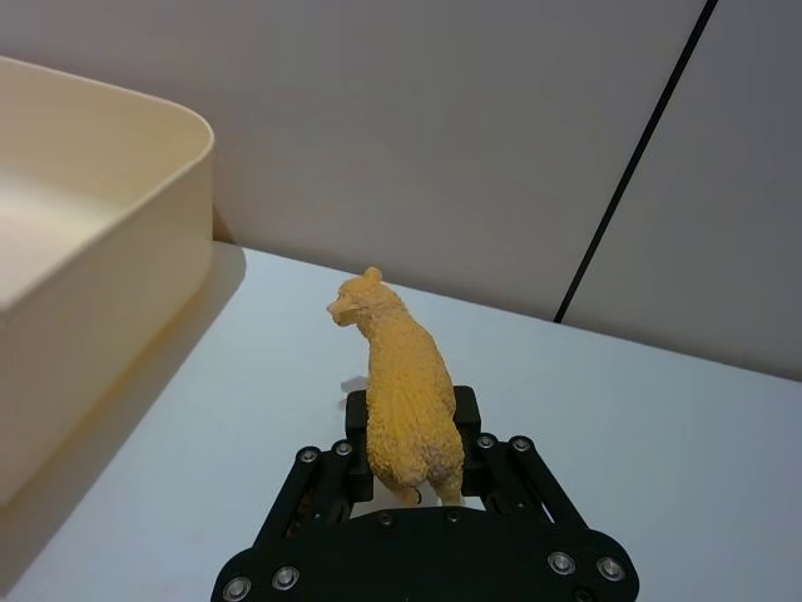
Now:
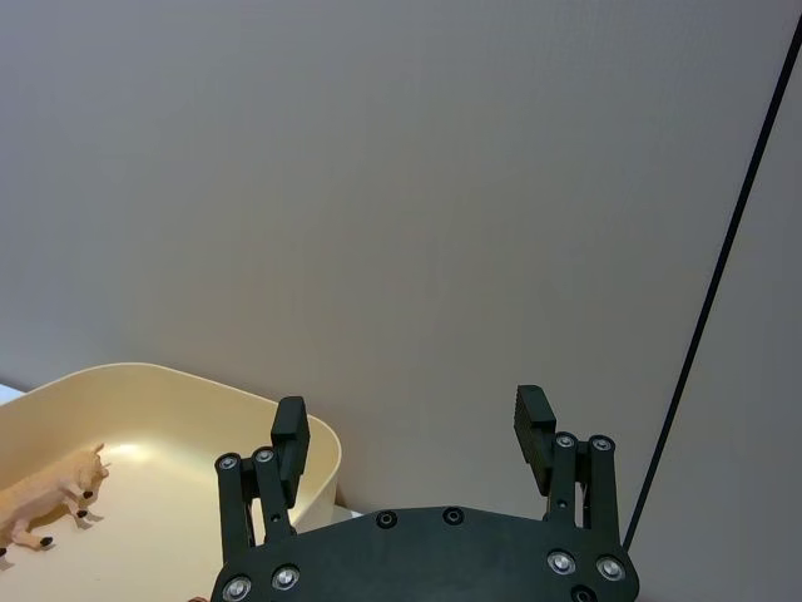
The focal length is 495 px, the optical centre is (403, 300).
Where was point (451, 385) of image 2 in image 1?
[386, 42]
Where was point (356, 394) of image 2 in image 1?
[245, 72]
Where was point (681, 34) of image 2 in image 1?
out of view
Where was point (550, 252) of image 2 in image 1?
out of view
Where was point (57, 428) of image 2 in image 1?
out of view
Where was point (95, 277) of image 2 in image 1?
out of view
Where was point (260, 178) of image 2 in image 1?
out of view
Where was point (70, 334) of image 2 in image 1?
out of view
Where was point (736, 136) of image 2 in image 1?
out of view
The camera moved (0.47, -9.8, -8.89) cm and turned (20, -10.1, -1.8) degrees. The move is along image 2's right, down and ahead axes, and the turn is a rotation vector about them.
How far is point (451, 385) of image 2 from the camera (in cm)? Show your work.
Same point in image 1: (386, 42)
Lens distortion: small
Without the rotation = (386, 42) rotated by (-20, 10.1, 1.8) degrees = (477, 234)
Shift in y = 234 − 385 = -151 px
Pixels from centre = 234 − 300 = -66 px
Depth = (focal length × move down − pixels from centre × move ahead) / shift = (495 × (-9.8) − (-66) × (-8.89)) / (-151) = (-4851 − 586.74) / (-151) = -5437.74 / (-151) = 36.0 cm
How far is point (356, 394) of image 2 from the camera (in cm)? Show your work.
Same point in image 1: (245, 72)
Lens distortion: small
Without the rotation = (245, 72) rotated by (-20, 10.1, 1.8) degrees = (351, 261)
Shift in y = 261 − 394 = -133 px
Pixels from centre = 261 − 300 = -39 px
Depth = (focal length × move down − pixels from centre × move ahead) / shift = (495 × (-9.8) − (-39) × (-8.89)) / (-133) = (-4851 − 346.71) / (-133) = -5197.71 / (-133) = 39.1 cm
